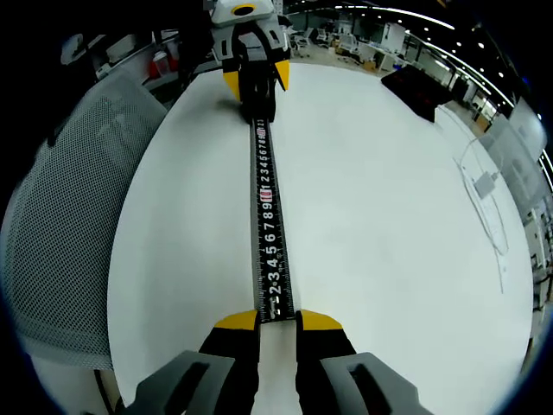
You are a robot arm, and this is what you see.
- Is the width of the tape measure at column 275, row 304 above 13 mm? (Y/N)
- Y
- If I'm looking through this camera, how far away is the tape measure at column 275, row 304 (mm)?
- 117 mm
